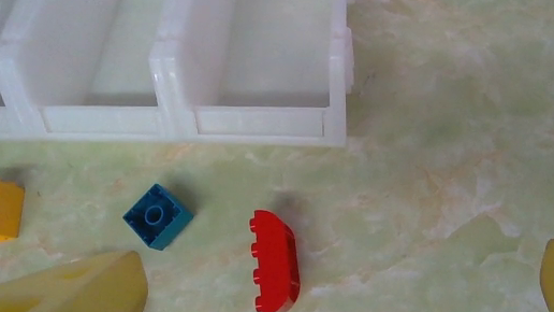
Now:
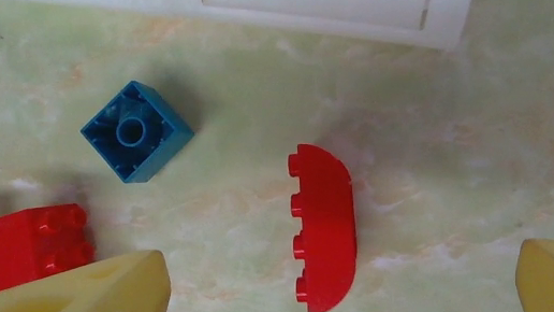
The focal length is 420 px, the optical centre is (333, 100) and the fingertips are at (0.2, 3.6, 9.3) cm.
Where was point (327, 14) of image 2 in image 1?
[270, 133]
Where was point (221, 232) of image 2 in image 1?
[211, 281]
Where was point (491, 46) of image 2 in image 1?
[377, 144]
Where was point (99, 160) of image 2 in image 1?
[131, 237]
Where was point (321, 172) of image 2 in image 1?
[270, 227]
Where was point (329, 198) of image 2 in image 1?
[274, 241]
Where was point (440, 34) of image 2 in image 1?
[334, 138]
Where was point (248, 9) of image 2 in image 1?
[226, 134]
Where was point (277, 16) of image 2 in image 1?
[243, 137]
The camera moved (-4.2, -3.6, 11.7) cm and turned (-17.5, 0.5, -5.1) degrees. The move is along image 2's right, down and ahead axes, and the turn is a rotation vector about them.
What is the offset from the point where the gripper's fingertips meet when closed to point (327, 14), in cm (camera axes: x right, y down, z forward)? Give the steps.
In image 1: (270, 133)
Lens distortion: small
Corrected for the turn = (270, 133) rotated by (17.5, -0.5, 5.1) degrees = (268, -3)
Parallax in x = 268 - 327 = -59 px
Pixels from centre = 268 - 333 = -65 px
Depth = (focal length · move right - pixels from centre · move ahead) / parallax = (420 · (-4.2) - (-65) · 11.7) / (-59) = (-1764 - (-760.5)) / (-59) = -1003.5 / (-59) = 17.0 cm
Right of the camera = (x - centre x) · depth / focal length = (327 - 333) · 17.0 / 420 = -0.2 cm
Down from the camera = (y - centre y) · depth / focal length = (14 - 100) · 17.0 / 420 = -3.5 cm
From the fingertips = (right, down, depth) - fingertips = (-0.2, -3.5, 17.0) - (0.2, 3.6, 9.3) = (-0.4, -7.1, 7.7) cm
Between the fingers? no
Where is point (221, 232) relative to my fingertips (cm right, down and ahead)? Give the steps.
In image 1: (211, 281)
Lens distortion: small
Corrected for the turn = (211, 281) rotated by (17.5, -0.5, 5.1) degrees = (207, 133)
Parallax in y = 133 - 232 = -99 px
Pixels from centre = 133 - 100 = 33 px
Depth = (focal length · move down - pixels from centre · move ahead) / parallax = (420 · (-3.6) - 33 · 11.7) / (-99) = (-1512 - 386.1) / (-99) = -1898.1 / (-99) = 19.2 cm
Right of the camera = (x - centre x) · depth / focal length = (221 - 333) · 19.2 / 420 = -5.1 cm
Down from the camera = (y - centre y) · depth / focal length = (232 - 100) · 19.2 / 420 = 6.0 cm
From the fingertips = (right, down, depth) - fingertips = (-5.1, 6.0, 19.2) - (0.2, 3.6, 9.3) = (-5.3, 2.4, 9.9) cm
Between the fingers? no
